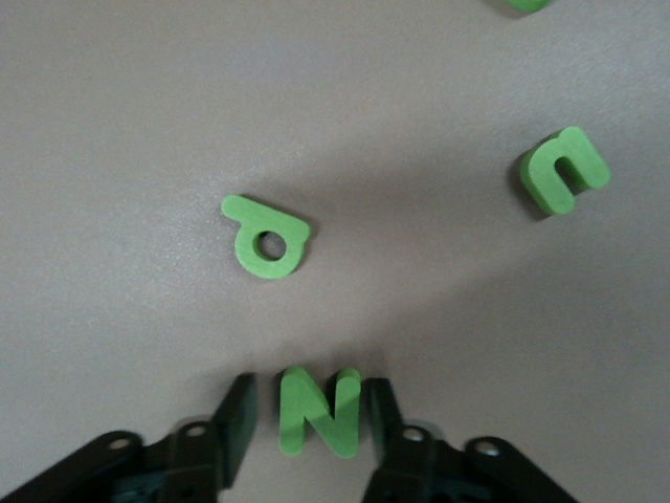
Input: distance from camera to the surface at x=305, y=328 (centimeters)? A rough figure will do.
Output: 15 cm, roughly.
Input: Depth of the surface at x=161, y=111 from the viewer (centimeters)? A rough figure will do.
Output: That's 14 cm.
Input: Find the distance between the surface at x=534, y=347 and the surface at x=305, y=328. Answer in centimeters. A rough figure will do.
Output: 9 cm
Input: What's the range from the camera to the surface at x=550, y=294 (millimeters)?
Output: Depth: 148 mm.
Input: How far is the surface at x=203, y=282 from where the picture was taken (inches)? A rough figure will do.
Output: Close to 6 in.
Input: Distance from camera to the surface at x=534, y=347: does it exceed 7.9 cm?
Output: Yes.
